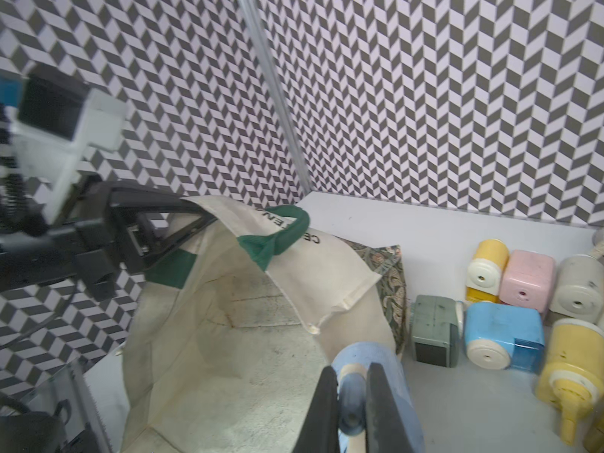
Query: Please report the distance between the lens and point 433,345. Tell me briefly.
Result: Roughly 29.8cm.
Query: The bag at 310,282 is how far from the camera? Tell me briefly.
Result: That's 23.2cm.
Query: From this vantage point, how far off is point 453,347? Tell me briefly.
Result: Depth: 29.8cm.
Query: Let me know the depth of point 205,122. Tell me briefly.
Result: Around 67.0cm.
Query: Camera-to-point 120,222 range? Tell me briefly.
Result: It's about 21.2cm away.
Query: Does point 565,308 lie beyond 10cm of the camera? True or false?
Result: True
